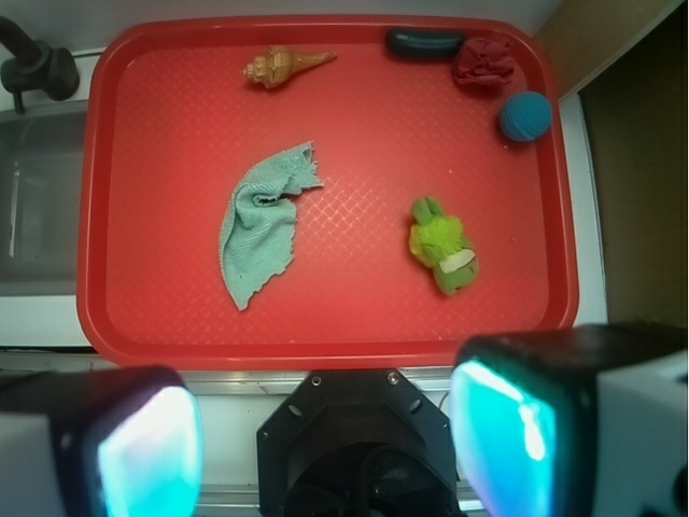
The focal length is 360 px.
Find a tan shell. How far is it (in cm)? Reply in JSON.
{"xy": [281, 68], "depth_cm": 28.5}
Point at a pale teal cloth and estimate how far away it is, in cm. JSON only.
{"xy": [262, 221], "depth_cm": 27.4}
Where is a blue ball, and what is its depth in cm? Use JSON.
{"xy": [525, 115], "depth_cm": 28.2}
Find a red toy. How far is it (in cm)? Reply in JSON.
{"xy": [484, 61], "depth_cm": 28.2}
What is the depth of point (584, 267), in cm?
29.6
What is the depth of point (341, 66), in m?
0.302
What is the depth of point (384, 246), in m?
0.291
